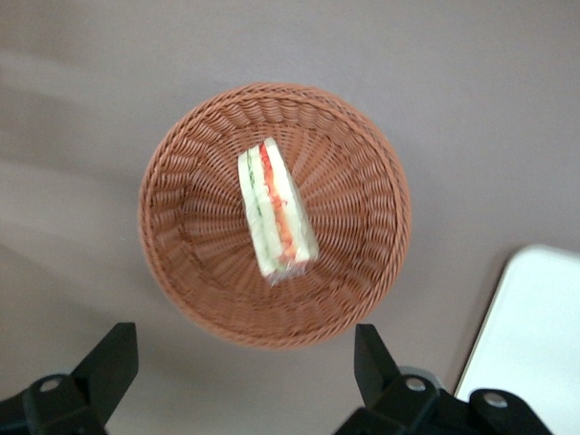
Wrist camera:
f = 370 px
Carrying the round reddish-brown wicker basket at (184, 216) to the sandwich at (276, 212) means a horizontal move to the right in the frame.
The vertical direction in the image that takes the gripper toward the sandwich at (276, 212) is up.
